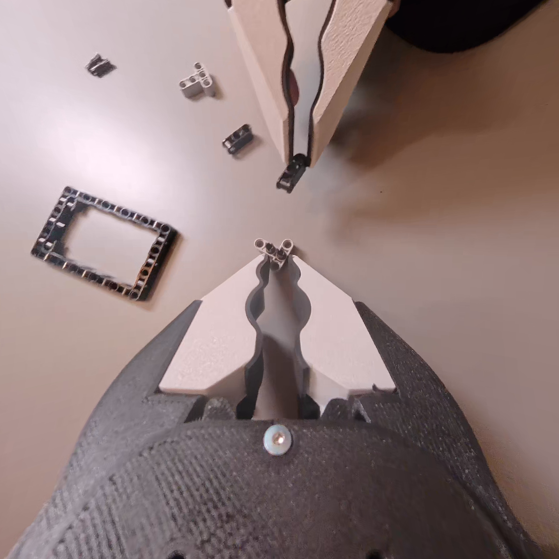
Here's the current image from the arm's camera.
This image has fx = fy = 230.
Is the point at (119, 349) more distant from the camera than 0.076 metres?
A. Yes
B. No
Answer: A
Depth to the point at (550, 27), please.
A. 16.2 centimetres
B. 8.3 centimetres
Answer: A
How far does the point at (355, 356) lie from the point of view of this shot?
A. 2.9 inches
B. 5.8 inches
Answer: A
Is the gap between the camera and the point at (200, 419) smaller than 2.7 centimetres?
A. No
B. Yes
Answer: A
